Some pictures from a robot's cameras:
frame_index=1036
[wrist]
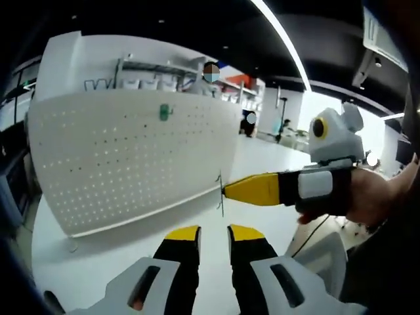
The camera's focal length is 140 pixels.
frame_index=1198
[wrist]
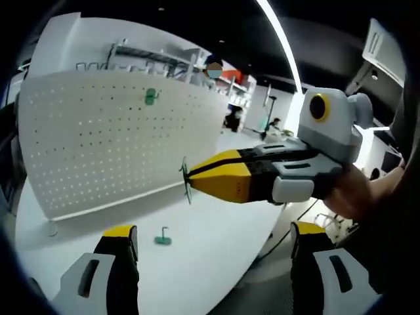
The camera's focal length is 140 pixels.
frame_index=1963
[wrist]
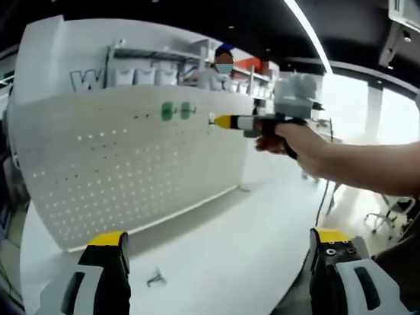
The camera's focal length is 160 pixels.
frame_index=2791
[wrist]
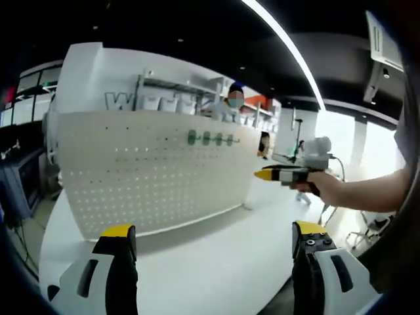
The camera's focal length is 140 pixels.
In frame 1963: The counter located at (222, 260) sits thirty-three centimetres from the camera.
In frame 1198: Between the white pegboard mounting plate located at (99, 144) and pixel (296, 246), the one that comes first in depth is pixel (296, 246).
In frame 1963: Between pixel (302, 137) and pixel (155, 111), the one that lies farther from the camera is pixel (155, 111).
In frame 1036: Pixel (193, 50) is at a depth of two hundred fifty-four centimetres.
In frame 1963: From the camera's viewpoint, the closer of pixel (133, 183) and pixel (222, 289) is pixel (222, 289).
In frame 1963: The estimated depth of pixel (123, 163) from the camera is thirty-two centimetres.
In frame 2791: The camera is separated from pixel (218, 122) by forty-three centimetres.
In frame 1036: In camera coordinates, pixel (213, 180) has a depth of fifty-eight centimetres.
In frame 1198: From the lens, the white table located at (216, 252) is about thirty centimetres away.
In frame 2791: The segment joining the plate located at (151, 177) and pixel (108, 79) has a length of two hundred sixty-nine centimetres.
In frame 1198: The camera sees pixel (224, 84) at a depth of three hundred fifty-two centimetres.
